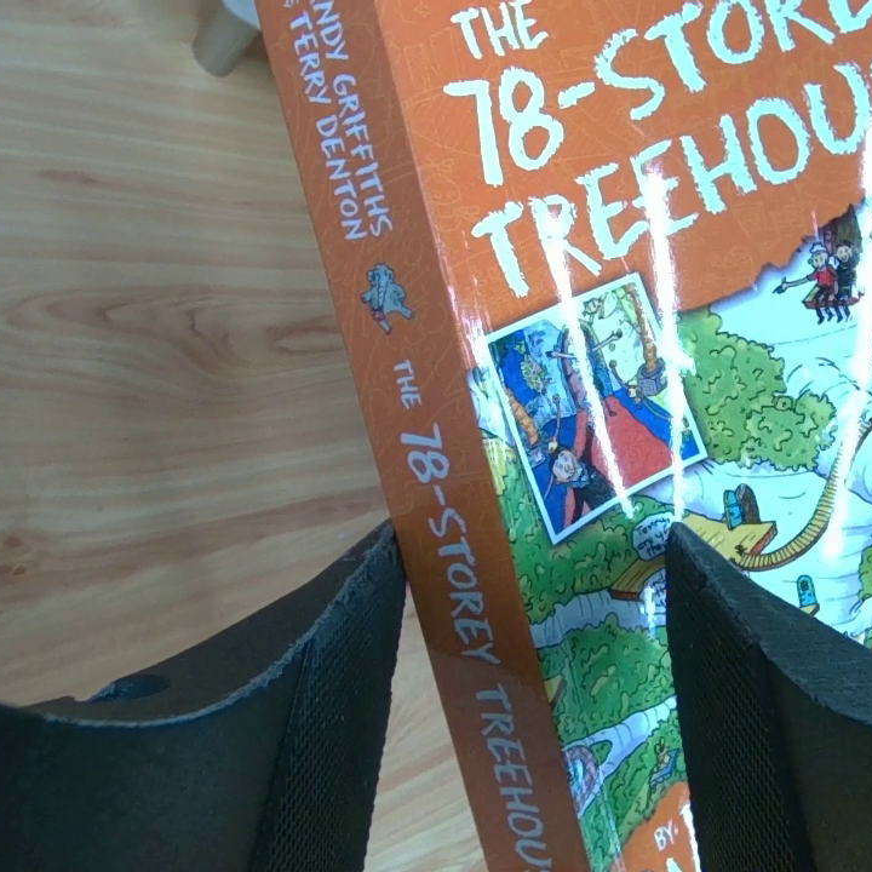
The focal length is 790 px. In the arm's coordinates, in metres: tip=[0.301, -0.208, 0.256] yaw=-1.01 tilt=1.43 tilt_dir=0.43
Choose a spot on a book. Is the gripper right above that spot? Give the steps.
Book: pixel (665, 204)
Going straight down, the gripper lands at: (535, 543)
Offset right in the image ~ -0.008 m (measured in the arm's xy plane; from this camera angle, the point appears right of the landing spot)
Offset up in the image ~ 0.051 m
Image right, in the arm's axes = (cos(yaw), sin(yaw)) = (cos(-1.01), sin(-1.01)) = (0.532, -0.847)
Image up, in the arm's axes = (-sin(yaw), cos(yaw)) = (0.847, 0.532)
Move = offset right * image right + offset up * image up = -0.008 * (0.532, -0.847) + 0.051 * (0.847, 0.532) = (0.039, 0.034) m
New position = tip + move = (0.301, -0.208) + (0.039, 0.034) = (0.340, -0.174) m
Length of the move = sqrt(0.039**2 + 0.034**2) = 0.052 m
Lined up (within 0.02 m)? 0.052 >= 0.02, so no
